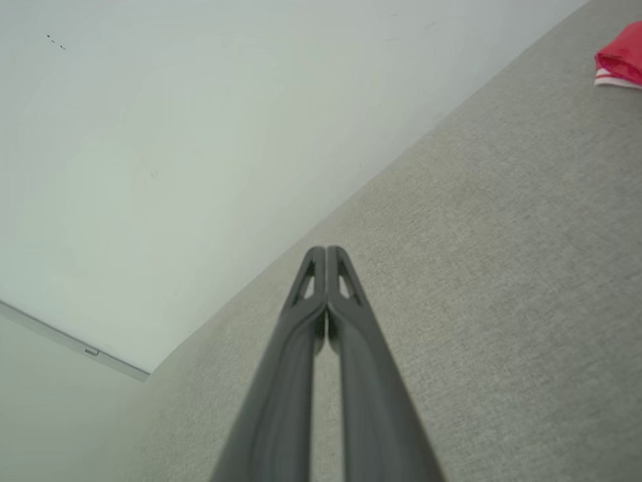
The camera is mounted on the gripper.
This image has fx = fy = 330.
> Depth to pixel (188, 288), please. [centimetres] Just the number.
85.7
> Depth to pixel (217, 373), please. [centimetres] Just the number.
41.7
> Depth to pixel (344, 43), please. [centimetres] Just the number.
54.0
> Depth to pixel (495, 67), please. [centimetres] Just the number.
54.9
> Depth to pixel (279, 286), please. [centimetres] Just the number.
45.0
